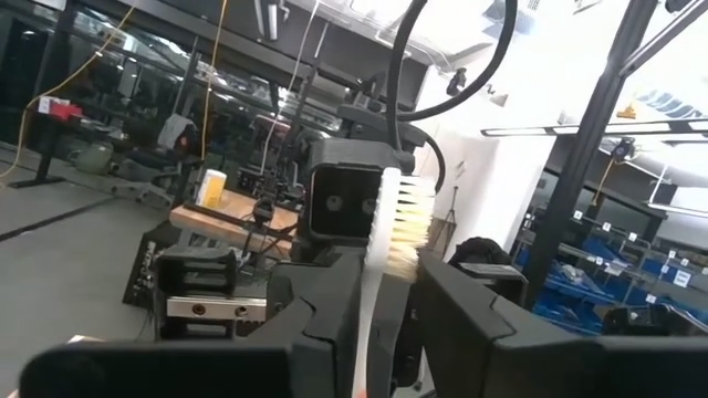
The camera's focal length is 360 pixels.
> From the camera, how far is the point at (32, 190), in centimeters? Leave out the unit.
334
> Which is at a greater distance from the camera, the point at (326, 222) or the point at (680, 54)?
point at (680, 54)
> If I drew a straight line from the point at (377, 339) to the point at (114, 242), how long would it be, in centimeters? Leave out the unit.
350
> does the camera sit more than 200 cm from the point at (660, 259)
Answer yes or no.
yes
